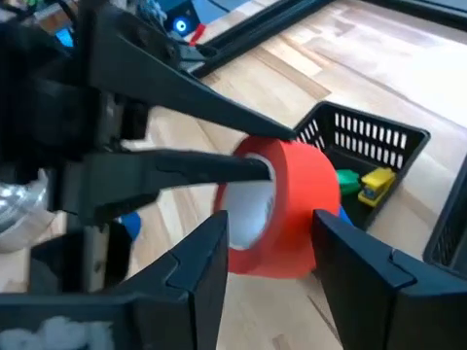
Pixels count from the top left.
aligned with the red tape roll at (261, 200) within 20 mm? Yes
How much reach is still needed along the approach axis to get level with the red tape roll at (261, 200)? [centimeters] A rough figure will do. About 3 cm.
